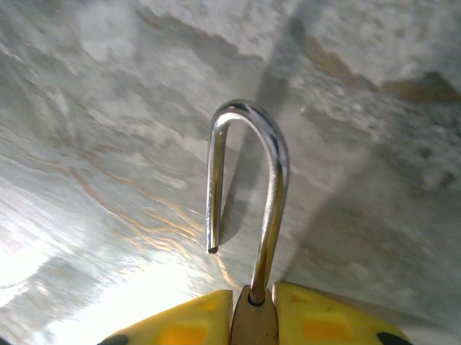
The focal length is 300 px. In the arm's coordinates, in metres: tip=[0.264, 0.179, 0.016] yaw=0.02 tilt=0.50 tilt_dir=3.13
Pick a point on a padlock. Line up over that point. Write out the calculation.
Padlock: at (253, 329)
Where the gripper would land: (260, 290)
Offset right in the image ≈ 0.008 m (measured parallel to the ground, though from here the point appears left of the landing spot)
Offset up in the image ≈ 0.006 m (measured parallel to the ground, though from here the point appears below the landing spot)
Image right, in the arm's axes = (cos(yaw), sin(yaw)) = (cos(0.02), sin(0.02)) = (1.000, 0.020)
Image up, in the arm's axes = (-sin(yaw), cos(yaw)) = (-0.020, 1.000)
Move = offset right * image right + offset up * image up = 0.008 * (1.000, 0.020) + 0.006 * (-0.020, 1.000) = (0.008, 0.006) m
Goal = tip + move = (0.264, 0.179) + (0.008, 0.006) = (0.272, 0.185) m
Distance to move = sqrt(0.008^2 + 0.006^2) = 0.010 m
Lined up to begin with (within 0.02 m)? 0.010 < 0.02, so yes
